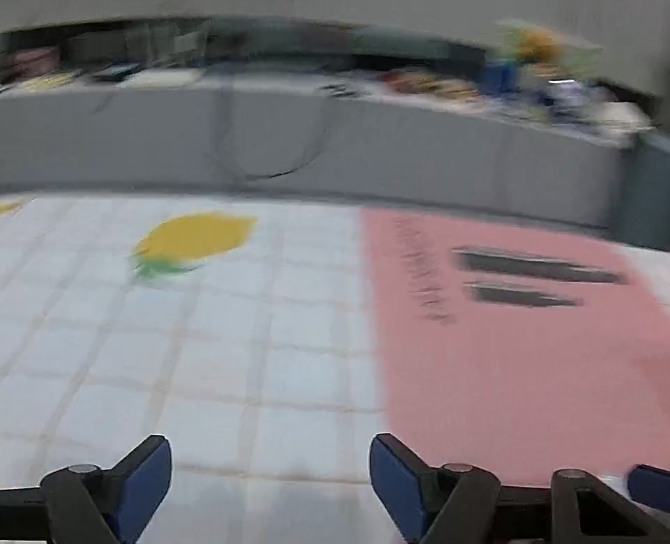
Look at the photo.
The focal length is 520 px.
est. distance the pink mat at (512,344) to the tiled tablecloth at (100,358): 26 centimeters
est. distance the surface at (18,413) to the surface at (175,513): 11 centimeters
nearer of the surface at (656,136) and the pink mat at (512,344): the pink mat at (512,344)
the surface at (200,139)–the surface at (496,17) distance: 102 centimeters
